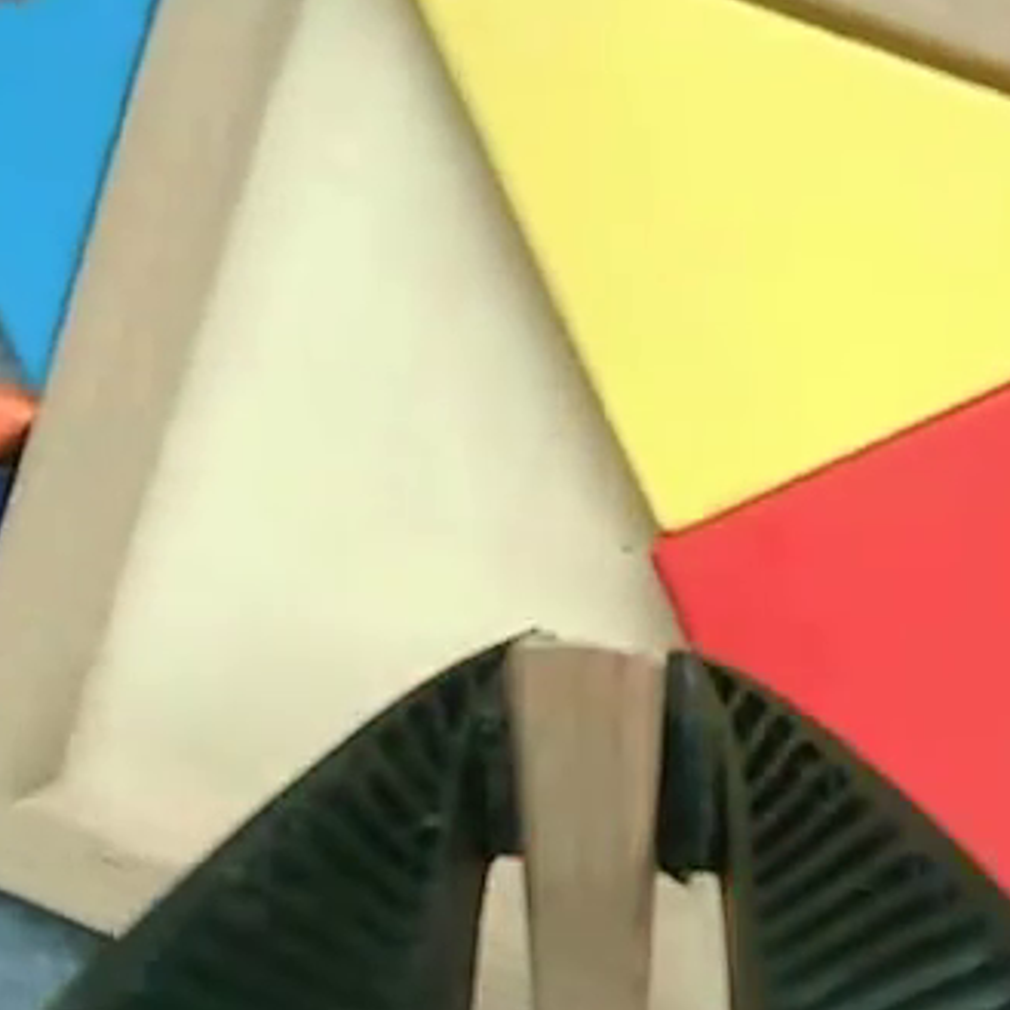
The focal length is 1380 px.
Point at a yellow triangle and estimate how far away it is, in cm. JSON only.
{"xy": [808, 237], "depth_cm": 12.8}
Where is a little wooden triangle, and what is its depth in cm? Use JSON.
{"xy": [971, 590], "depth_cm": 13.0}
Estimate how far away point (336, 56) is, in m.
0.14
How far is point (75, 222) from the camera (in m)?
0.14
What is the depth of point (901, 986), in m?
0.08
